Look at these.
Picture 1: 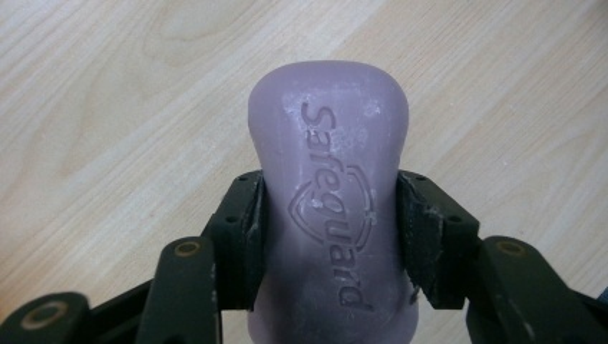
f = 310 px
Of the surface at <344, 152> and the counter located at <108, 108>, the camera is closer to the surface at <344, 152>.
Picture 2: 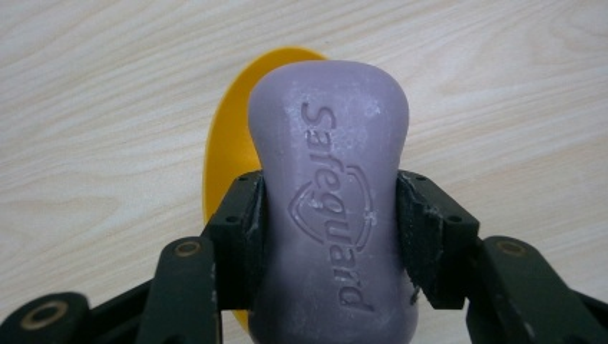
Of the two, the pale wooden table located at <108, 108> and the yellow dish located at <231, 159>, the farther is the pale wooden table.
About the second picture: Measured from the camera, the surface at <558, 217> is 0.171 m away.
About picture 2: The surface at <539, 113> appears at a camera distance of 0.177 m.
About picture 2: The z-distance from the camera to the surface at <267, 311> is 0.083 m.
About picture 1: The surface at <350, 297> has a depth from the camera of 0.079 m.
